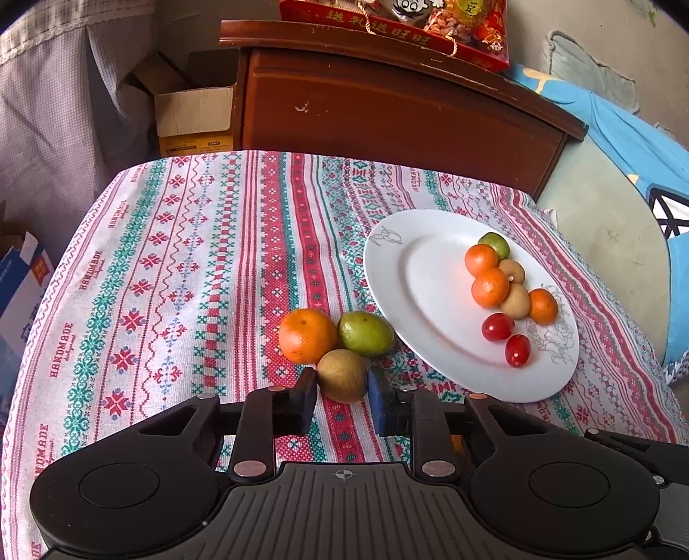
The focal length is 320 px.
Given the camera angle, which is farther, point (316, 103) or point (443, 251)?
point (316, 103)

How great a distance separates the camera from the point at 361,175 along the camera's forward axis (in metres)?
0.341

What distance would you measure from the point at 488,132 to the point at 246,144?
11.85 inches

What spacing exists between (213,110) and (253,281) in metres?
0.340

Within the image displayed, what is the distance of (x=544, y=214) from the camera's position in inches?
16.29

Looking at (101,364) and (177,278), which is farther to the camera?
(177,278)

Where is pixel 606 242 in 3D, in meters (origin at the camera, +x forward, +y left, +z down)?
(0.323, -0.353, -0.075)

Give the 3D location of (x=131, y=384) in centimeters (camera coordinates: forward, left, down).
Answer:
(14.7, 12.0, 4.8)

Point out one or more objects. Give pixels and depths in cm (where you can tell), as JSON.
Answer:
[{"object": "red gift box", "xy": [430, 30], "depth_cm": 37.7}, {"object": "green fruit", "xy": [366, 333], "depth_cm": 18.2}, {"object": "dark wooden cabinet", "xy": [387, 107], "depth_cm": 31.4}, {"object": "blue cloth", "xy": [624, 138]}, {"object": "white plate", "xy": [400, 275], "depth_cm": 23.6}, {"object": "brown fruit", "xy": [342, 374], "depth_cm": 16.0}]

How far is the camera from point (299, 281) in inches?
8.81

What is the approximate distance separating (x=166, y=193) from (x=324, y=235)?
166 millimetres

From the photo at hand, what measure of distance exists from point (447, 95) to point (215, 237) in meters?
0.296

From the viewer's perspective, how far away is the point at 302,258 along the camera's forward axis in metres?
0.239

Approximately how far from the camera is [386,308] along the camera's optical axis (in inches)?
7.80

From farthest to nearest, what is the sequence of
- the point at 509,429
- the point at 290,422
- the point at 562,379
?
the point at 562,379 → the point at 290,422 → the point at 509,429

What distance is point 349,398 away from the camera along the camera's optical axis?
16.1 centimetres

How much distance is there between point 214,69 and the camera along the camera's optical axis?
539mm

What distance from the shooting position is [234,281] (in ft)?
0.676
